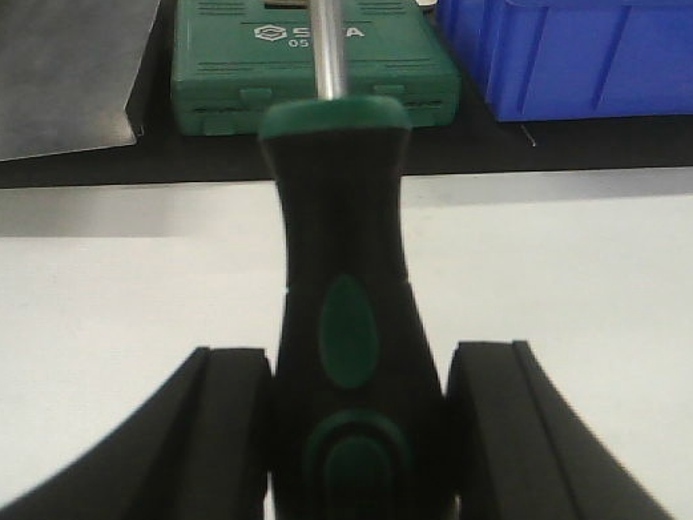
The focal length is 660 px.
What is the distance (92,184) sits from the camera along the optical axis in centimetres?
75.9

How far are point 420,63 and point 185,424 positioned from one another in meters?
0.75

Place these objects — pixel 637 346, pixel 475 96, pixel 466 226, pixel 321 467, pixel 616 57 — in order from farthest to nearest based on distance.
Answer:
pixel 475 96 → pixel 616 57 → pixel 466 226 → pixel 637 346 → pixel 321 467

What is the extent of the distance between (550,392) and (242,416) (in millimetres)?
44

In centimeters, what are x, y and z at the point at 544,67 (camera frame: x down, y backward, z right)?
(-23.4, -78.4, 24.0)

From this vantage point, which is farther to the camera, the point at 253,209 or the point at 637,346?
the point at 253,209

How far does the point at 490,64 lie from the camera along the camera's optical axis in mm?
825

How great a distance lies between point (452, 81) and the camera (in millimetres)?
781

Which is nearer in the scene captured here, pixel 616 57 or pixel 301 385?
pixel 301 385

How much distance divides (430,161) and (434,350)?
296 mm

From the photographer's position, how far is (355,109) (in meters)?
0.10

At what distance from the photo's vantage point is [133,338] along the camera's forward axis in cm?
59.5

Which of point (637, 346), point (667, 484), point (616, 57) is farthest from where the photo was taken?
point (616, 57)

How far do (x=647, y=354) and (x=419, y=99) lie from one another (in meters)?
0.38

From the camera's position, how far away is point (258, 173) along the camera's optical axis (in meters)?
0.78

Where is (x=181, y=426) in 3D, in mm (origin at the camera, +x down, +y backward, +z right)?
(22, -91, -22)

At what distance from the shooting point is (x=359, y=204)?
10.2 cm

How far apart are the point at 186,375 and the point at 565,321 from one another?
582 millimetres

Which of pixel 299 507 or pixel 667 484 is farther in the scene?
pixel 667 484

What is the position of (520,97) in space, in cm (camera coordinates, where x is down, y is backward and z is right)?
(-20.3, -81.0, 21.8)

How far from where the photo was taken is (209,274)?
661mm

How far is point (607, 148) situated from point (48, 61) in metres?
0.72

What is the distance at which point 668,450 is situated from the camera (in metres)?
0.53
